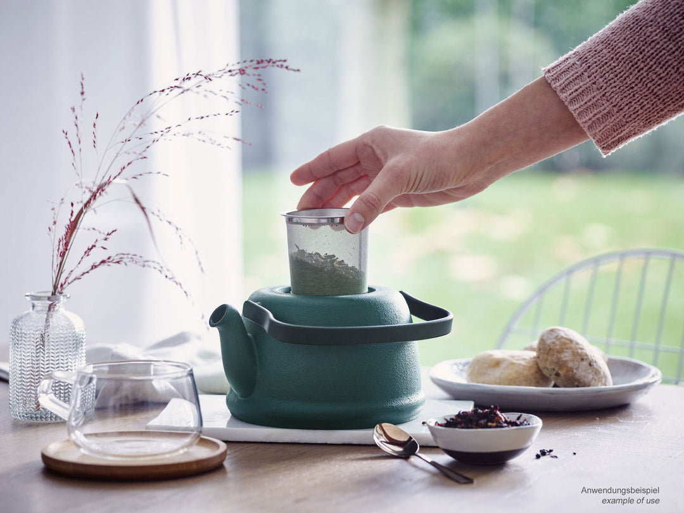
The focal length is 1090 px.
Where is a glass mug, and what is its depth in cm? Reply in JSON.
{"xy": [128, 408], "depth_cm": 81.8}
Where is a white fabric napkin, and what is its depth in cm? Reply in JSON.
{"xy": [174, 352], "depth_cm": 121.9}
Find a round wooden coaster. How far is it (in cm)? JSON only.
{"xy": [135, 469], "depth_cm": 83.2}
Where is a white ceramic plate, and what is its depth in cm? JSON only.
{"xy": [550, 398], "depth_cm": 102.4}
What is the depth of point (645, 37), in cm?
99.5
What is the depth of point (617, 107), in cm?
102.0
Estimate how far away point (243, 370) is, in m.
0.962
